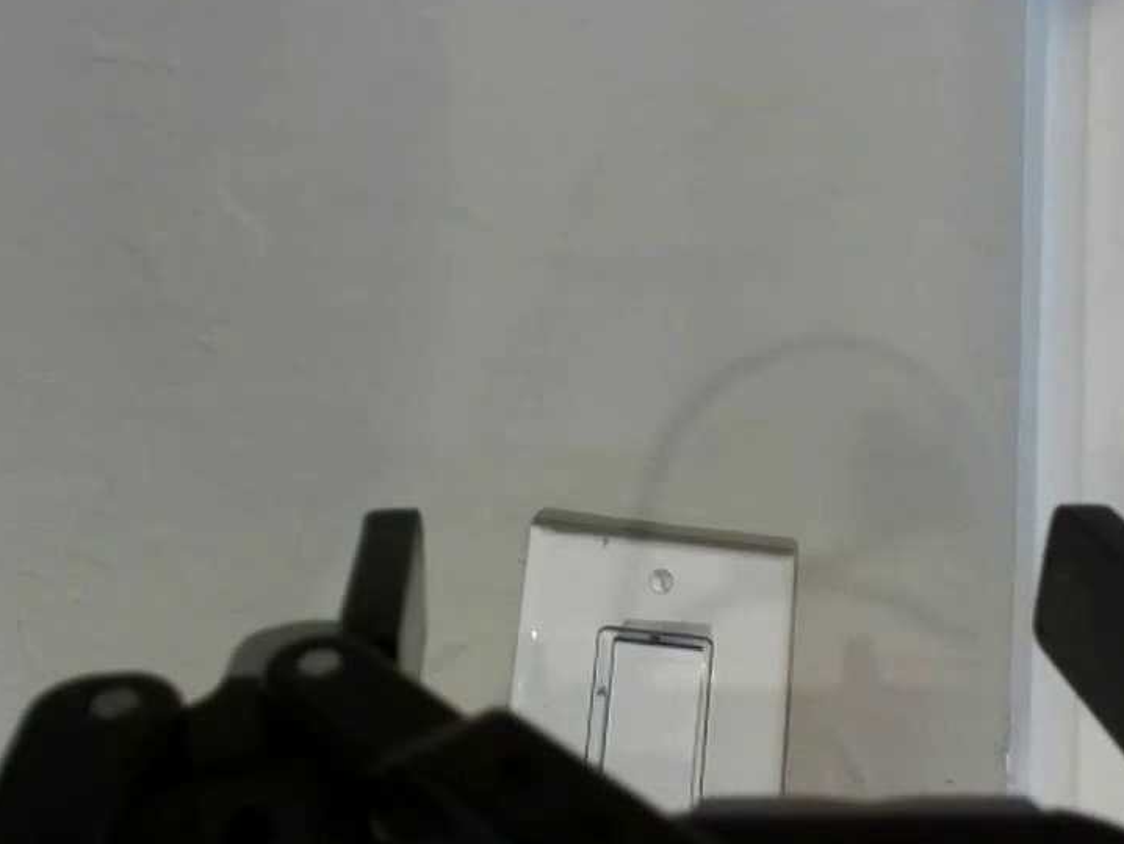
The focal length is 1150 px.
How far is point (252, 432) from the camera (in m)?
0.351
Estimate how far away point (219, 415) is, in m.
0.352
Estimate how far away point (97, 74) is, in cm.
37.1
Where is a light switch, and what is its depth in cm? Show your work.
Position in the image: (744, 647)
Opposite edges: (517, 647), (789, 681)
Span in pixels = sqrt((789 - 517)^2 + (681 - 647)^2) = 274 px
Physical span: about 7.9 cm
Distance = focal length * physical span / span in pixels = 1150 * 7.9 / 274 = 33.2 cm
